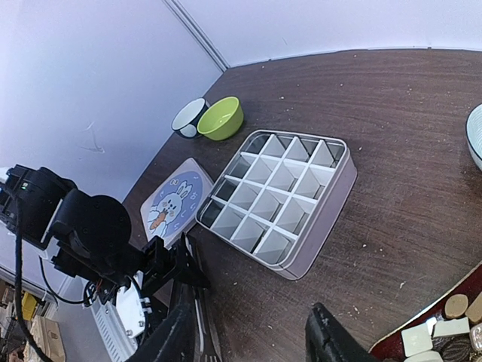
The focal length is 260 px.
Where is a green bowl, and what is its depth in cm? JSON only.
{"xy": [218, 130], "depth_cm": 51.9}
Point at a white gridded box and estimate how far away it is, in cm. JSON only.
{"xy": [268, 199], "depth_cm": 34.6}
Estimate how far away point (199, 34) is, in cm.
79.7
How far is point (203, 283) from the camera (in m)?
0.331
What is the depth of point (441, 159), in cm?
26.5
